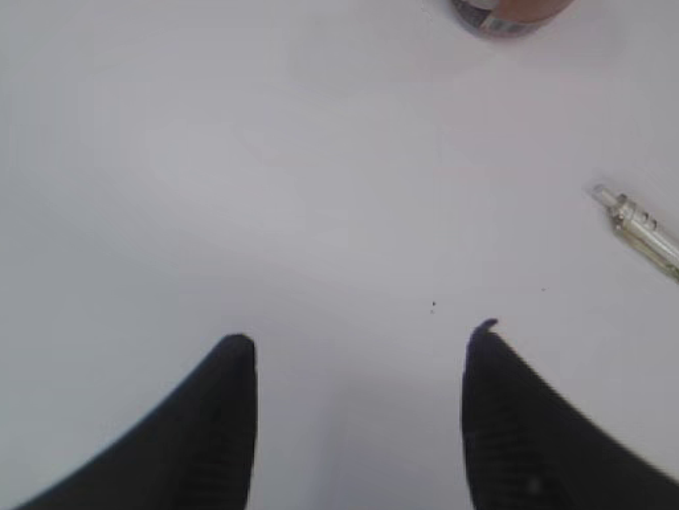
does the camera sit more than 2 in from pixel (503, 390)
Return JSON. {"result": true}
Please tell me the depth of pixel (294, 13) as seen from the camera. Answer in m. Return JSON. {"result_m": 0.286}
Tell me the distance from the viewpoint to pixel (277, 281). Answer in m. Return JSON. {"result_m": 0.284}
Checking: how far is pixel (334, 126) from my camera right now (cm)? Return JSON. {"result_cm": 28.7}
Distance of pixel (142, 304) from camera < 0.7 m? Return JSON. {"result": true}
